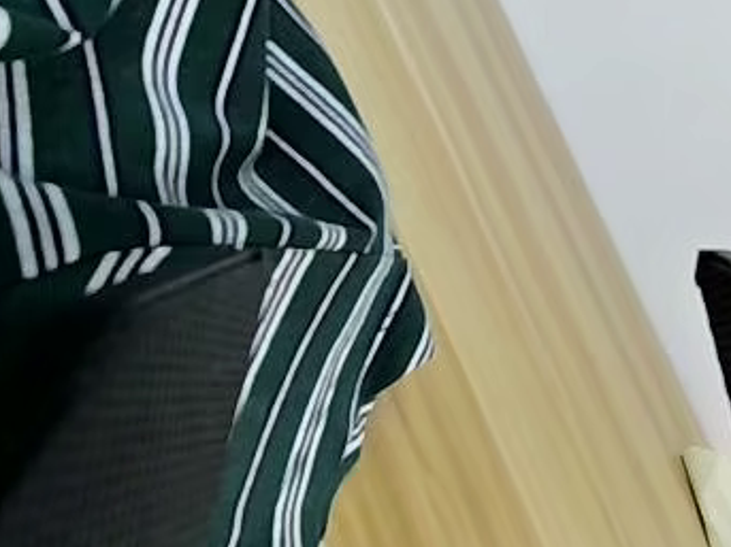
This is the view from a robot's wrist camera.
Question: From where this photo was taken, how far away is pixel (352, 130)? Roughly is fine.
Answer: 232 mm

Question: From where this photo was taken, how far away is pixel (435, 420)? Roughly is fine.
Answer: 280 mm

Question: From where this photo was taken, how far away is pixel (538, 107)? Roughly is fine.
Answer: 654 mm

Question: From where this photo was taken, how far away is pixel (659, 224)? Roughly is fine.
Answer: 665 mm

